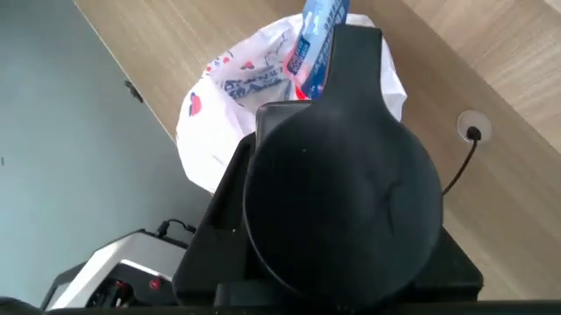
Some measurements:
Input: What's the camera depth reading for the spot at (184, 227)?
Output: 105.2 cm
Input: Tell me which of the spot at (81, 81) and the spot at (504, 152) sits nearer to the lens.
Output: the spot at (504, 152)
Input: The spot at (98, 157) is how far from the camera?
Output: 112.4 cm
